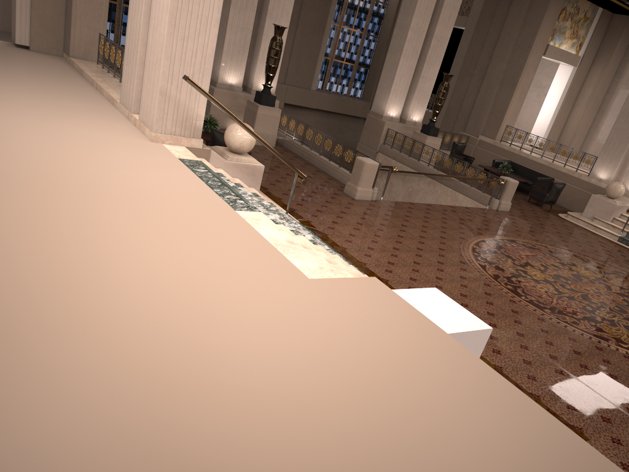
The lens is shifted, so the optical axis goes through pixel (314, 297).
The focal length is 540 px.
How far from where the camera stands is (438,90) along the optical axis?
1647 cm

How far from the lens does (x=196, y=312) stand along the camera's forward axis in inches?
147

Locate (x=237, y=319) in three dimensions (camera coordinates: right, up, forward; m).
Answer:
(-0.54, -0.15, 3.77)

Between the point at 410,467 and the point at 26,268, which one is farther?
the point at 26,268

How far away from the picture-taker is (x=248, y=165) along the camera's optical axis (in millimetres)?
8416

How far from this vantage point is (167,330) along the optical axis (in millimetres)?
3435

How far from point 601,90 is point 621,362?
60.0 ft

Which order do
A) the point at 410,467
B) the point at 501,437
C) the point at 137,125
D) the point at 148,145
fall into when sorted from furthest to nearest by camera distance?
the point at 137,125 → the point at 148,145 → the point at 501,437 → the point at 410,467

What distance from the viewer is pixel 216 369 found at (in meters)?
3.20

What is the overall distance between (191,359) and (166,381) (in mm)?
269

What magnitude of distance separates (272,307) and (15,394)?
189 cm

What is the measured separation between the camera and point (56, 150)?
19.9ft

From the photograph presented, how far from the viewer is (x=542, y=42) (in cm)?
1845

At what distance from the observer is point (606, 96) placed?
21.8m

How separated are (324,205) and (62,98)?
4.76 meters

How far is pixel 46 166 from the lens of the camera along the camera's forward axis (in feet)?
18.2

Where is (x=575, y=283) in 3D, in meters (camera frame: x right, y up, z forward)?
(4.89, 0.27, 10.13)

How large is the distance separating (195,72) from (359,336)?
200 inches

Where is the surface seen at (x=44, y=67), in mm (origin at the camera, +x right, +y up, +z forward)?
(-5150, 4390, 10324)

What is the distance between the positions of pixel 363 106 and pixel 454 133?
17.1 ft

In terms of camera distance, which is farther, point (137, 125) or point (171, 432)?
point (137, 125)

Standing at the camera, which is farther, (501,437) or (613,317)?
(613,317)

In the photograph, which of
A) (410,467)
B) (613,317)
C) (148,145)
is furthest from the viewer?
(613,317)
